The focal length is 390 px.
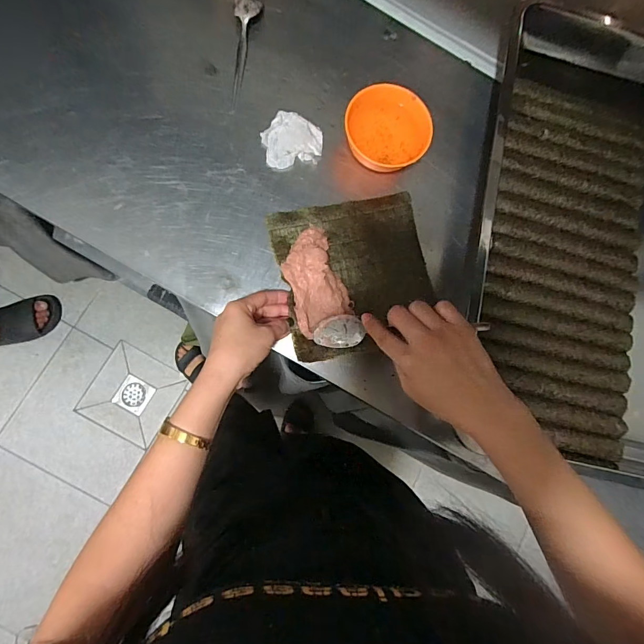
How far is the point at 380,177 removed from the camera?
50.5 centimetres

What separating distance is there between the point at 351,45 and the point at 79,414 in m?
1.204

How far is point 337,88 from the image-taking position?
517mm

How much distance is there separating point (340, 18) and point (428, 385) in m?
0.523

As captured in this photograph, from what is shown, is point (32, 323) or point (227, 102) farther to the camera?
point (32, 323)

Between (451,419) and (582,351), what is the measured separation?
260 millimetres

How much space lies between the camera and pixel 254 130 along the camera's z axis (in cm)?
48.9

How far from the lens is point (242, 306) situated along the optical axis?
1.302ft

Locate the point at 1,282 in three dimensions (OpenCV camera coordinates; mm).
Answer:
(-998, -122, 1161)

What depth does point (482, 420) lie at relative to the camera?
32.4 centimetres

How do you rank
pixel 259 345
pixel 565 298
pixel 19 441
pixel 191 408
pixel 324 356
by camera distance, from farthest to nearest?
pixel 19 441
pixel 565 298
pixel 324 356
pixel 259 345
pixel 191 408

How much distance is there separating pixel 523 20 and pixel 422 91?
0.508ft

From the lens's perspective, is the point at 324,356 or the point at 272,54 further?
the point at 272,54

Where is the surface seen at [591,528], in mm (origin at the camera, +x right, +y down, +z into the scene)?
(203, 156, 300)

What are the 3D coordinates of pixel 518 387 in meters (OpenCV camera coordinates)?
(0.229, 0.076, 0.462)

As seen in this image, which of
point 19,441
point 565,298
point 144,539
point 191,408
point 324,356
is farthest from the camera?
point 19,441

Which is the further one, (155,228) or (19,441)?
(19,441)

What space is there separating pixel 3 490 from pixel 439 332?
136.0 centimetres

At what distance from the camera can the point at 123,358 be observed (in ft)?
3.962

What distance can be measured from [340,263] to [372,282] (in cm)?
4.6

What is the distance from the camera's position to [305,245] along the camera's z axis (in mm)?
454

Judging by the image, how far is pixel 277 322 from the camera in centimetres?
41.5

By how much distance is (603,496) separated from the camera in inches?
19.64
